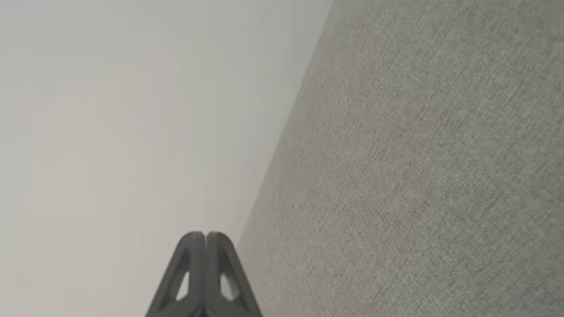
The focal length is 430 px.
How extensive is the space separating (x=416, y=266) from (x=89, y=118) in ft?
1.415

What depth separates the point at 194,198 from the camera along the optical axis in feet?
1.983

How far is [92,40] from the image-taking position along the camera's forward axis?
0.470 m

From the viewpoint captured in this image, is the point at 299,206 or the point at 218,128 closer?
the point at 299,206

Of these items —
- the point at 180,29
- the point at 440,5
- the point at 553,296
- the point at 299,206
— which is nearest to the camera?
the point at 553,296

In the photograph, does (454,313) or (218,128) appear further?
(218,128)

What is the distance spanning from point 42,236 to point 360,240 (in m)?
0.485

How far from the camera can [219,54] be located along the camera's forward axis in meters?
0.533

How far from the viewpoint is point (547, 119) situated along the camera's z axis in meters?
0.163

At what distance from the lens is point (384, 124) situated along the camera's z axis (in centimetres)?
24.6

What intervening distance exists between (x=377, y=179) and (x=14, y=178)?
47.3cm

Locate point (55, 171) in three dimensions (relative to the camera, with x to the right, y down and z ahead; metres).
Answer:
(-0.291, 0.016, 0.516)

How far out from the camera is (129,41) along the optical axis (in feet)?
1.595

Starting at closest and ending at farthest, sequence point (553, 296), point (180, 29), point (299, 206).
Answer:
1. point (553, 296)
2. point (299, 206)
3. point (180, 29)

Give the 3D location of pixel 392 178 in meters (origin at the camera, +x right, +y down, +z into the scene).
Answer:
(0.054, 0.011, 0.230)

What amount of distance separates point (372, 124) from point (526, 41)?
9.2cm

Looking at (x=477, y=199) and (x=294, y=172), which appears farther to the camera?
(x=294, y=172)

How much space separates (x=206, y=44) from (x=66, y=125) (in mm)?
201

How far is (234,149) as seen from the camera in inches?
23.48

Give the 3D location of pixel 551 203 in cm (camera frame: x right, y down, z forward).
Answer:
(8.6, 1.5, 15.6)

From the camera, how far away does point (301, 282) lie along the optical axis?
29.7 centimetres

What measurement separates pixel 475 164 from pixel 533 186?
2.6 centimetres

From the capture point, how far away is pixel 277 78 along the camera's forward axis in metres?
0.568
